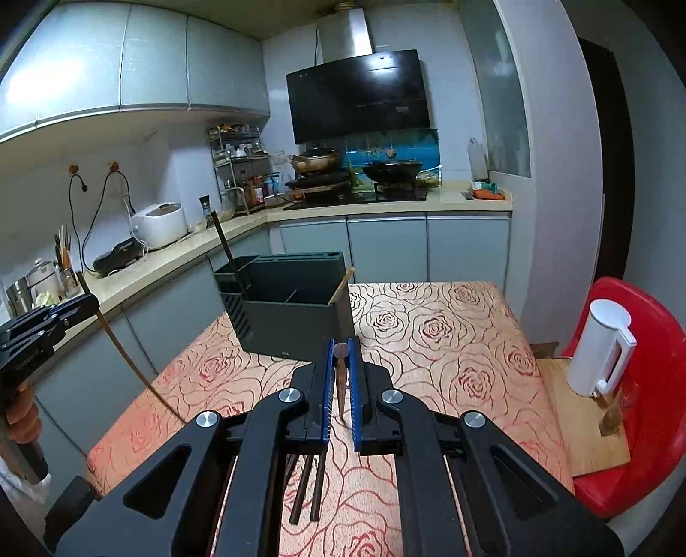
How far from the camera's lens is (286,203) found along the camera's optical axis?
1580 millimetres

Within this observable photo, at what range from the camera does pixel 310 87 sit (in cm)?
132.6

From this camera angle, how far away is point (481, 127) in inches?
48.59

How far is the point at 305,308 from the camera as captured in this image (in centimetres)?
37.0

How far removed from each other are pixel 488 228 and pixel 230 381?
3.608 ft

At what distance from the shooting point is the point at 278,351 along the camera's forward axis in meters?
0.435

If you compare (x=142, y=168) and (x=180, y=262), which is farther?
(x=142, y=168)

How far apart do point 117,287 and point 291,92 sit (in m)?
1.504

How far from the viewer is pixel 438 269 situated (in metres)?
1.169

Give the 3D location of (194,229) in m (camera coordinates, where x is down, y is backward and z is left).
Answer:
(-0.277, -1.245, 0.783)

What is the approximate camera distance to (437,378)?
34.6 cm

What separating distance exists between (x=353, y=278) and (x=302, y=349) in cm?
93.6

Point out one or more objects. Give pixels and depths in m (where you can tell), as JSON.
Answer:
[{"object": "red chair", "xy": [643, 386]}, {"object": "white kettle", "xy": [600, 347]}, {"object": "dark utensil holder", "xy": [292, 317], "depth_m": 0.387}, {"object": "dark brown chopstick", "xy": [340, 386]}, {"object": "leaning wooden chopstick", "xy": [343, 285]}]

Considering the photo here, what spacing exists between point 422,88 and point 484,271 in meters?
1.076

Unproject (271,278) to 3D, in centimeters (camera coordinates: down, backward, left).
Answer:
(-0.4, -42.1, 11.3)

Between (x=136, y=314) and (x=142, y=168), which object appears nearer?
(x=136, y=314)

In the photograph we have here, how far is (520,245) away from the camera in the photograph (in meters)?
0.857

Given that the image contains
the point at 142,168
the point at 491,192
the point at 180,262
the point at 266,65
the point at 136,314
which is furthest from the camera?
the point at 266,65
